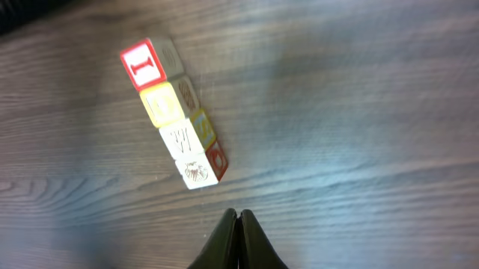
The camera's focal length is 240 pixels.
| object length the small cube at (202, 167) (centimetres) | 4 |
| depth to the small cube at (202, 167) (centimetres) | 20 |
